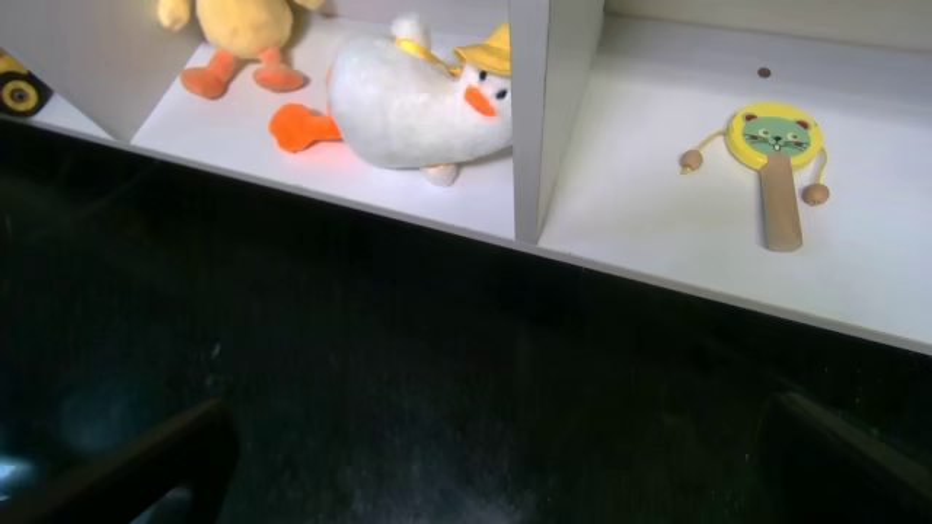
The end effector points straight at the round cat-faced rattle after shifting 18.1 centimeters right and 0.7 centimeters up.
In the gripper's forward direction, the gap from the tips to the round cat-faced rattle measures 21.3 centimeters.
